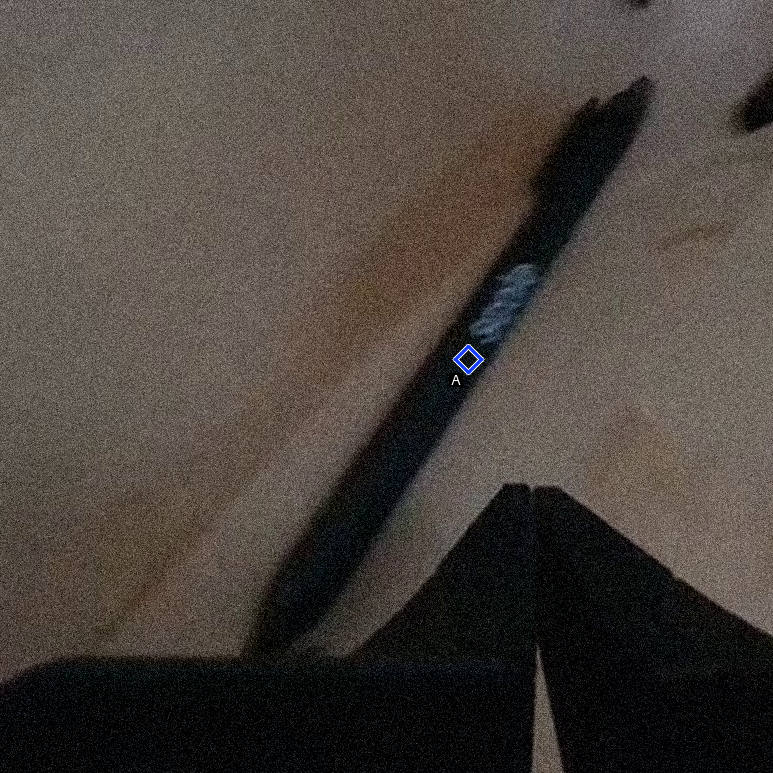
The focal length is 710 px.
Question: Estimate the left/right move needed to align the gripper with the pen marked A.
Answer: left 0.4 inches

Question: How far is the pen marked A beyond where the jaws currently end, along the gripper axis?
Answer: around 1.2 inches

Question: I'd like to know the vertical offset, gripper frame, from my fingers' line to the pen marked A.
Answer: up 0.7 inches

